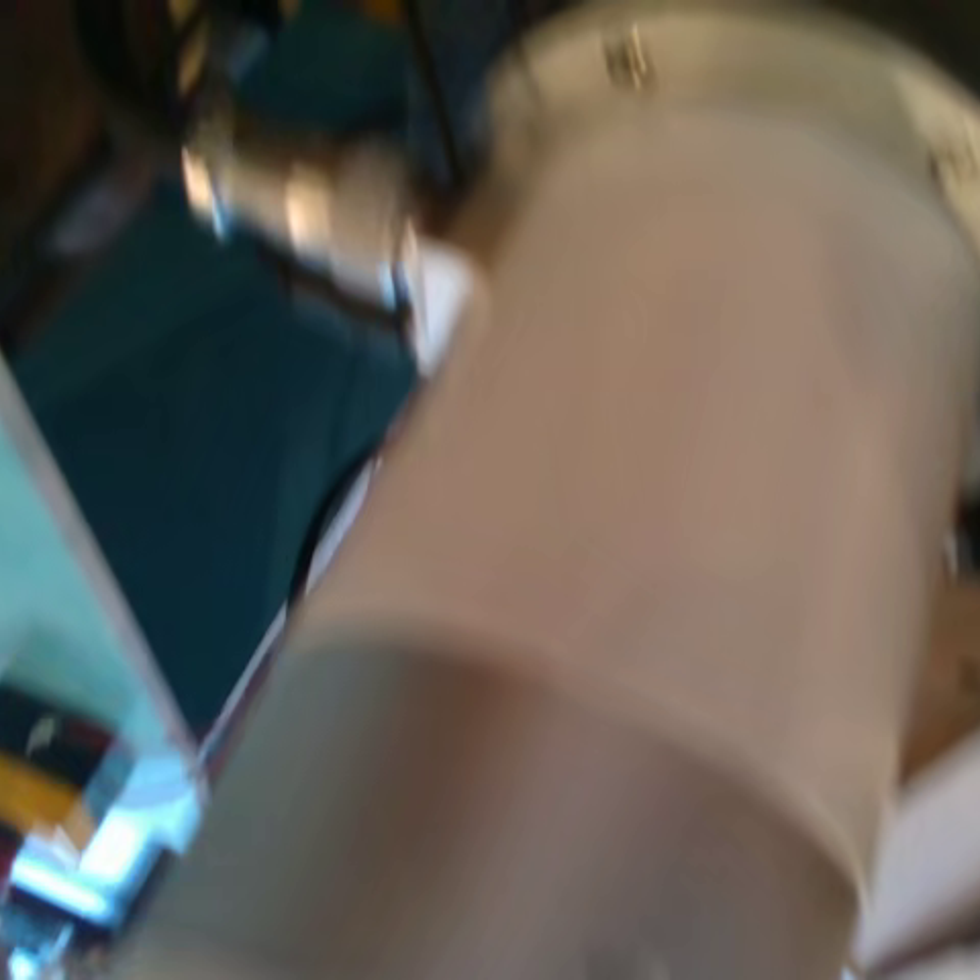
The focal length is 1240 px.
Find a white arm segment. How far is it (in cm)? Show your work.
Pixel: (703, 470)
Endpoints: (367, 502), (895, 774)
Apparent size = √((895 - 367)² + (774 - 502)²) = 594 px
Actual size ≈ 8.0 cm
Distance from the camera = focal length · actual size / apparent size = 1240 · 8.0 / 594 = 16.7 cm
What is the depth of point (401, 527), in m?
0.164
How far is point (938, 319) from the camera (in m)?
0.191
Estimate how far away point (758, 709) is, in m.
0.148
